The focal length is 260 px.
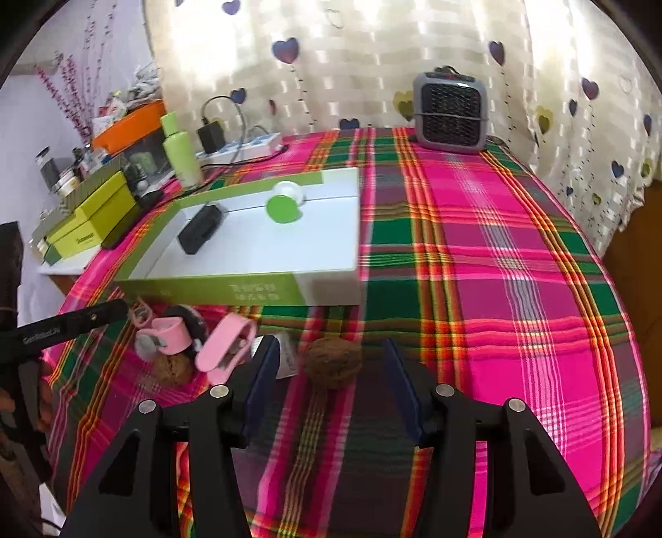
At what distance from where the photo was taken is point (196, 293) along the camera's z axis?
0.183 metres

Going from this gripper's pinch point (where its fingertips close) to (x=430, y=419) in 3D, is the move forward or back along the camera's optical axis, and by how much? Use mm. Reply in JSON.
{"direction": "back", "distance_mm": 63}

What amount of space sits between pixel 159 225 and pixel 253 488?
0.293 m

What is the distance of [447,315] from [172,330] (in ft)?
0.582

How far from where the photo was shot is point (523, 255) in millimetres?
175

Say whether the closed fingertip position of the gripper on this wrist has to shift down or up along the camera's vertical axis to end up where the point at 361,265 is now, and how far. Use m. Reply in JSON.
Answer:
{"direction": "up", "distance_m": 0.047}

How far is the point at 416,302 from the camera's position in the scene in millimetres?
165

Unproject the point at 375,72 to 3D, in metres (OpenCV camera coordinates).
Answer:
(0.100, -0.438, 0.404)

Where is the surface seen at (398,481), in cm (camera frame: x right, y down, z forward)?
(3.5, 10.1, 9.3)

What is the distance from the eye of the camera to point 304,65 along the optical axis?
39.7 cm

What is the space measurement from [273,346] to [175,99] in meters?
0.705

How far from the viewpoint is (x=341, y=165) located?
1.104 ft

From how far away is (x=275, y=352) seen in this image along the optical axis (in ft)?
0.359

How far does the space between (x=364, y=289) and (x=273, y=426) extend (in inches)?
4.36

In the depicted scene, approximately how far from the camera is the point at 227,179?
38.3 cm

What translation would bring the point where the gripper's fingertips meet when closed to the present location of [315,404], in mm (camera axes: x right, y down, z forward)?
(-8, 35, 2)

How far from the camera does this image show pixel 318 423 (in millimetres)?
123

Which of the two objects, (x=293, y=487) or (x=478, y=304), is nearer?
(x=293, y=487)

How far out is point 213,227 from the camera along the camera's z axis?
0.263 meters

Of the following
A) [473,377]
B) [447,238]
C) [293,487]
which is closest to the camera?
[293,487]

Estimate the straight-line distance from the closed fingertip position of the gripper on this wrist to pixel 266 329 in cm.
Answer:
6.2

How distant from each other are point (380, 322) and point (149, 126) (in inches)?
26.98

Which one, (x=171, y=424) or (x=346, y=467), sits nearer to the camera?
(x=171, y=424)

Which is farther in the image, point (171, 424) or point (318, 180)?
point (318, 180)

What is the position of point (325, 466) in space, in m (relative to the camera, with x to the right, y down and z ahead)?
(-0.002, 0.097, 0.106)

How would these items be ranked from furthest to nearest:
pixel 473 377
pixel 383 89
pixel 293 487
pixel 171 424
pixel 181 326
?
pixel 383 89 → pixel 181 326 → pixel 473 377 → pixel 293 487 → pixel 171 424

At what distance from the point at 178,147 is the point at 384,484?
501mm
